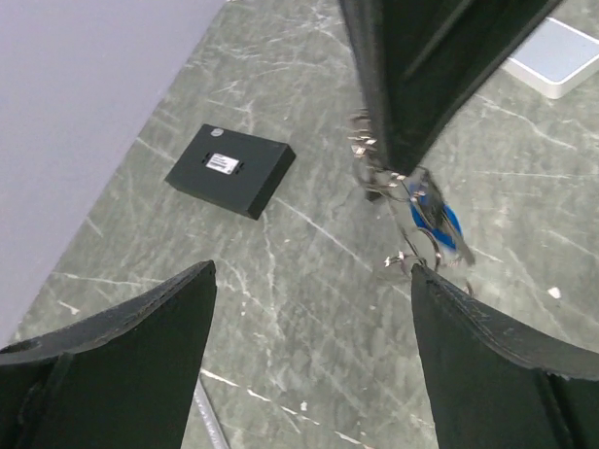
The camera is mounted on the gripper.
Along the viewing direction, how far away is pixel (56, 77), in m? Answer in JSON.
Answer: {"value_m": 0.597}
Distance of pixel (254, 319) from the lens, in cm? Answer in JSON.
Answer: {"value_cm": 45.3}
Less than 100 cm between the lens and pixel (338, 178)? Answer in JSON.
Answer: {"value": true}
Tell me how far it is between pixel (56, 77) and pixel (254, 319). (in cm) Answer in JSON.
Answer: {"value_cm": 44.0}
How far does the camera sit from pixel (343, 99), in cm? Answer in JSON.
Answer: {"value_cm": 55.2}
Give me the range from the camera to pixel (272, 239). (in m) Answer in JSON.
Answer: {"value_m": 0.493}
